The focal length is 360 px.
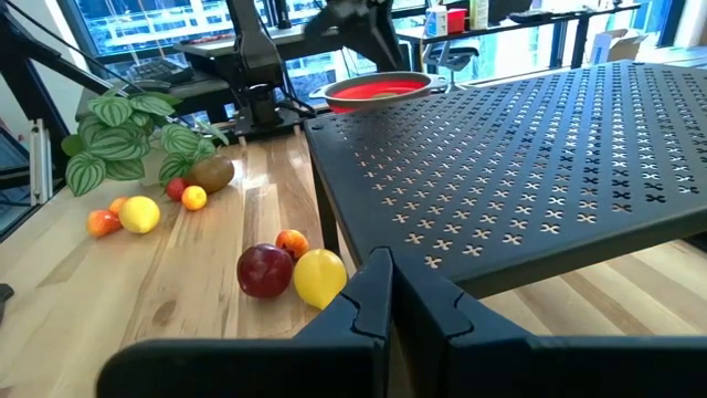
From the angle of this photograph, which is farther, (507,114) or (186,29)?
(186,29)

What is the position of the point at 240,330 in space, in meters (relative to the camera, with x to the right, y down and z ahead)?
(-0.100, 0.107, 0.295)

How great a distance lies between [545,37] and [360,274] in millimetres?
4293

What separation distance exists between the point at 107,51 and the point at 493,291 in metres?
4.104

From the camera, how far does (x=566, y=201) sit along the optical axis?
153 millimetres

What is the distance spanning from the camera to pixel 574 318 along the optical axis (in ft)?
0.884

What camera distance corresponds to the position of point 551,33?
358.4cm

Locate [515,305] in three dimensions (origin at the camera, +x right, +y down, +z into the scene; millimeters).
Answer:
(123, 84, 286)

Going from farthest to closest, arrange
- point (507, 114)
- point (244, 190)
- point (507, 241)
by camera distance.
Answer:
point (244, 190) → point (507, 114) → point (507, 241)

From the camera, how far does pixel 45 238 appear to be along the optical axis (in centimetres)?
48.2

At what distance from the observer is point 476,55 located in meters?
3.463

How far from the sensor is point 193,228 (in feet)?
1.500

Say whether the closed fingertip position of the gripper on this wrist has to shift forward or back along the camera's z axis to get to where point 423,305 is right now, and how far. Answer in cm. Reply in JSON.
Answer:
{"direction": "back", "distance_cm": 3.9}

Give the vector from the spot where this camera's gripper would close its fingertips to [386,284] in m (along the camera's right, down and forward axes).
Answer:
(-0.005, 0.000, -0.030)

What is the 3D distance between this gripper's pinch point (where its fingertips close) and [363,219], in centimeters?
5.2

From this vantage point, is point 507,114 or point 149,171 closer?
point 507,114

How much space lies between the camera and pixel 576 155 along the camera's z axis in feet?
0.620

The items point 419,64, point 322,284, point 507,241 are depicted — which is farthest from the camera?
point 419,64

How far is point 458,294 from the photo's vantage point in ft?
0.243

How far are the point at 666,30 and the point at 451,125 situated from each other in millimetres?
5085

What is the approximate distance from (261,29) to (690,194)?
0.654 meters

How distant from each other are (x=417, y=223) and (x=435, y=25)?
2.875m

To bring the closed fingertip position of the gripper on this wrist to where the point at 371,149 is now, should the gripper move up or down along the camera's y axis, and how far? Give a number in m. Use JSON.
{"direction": "up", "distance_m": 0.050}

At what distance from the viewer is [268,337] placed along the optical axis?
28.3 cm

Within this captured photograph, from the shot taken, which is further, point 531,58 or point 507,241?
point 531,58

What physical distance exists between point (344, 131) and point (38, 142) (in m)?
0.675

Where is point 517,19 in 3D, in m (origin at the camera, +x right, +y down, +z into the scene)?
(1.239, -1.439, 2.825)
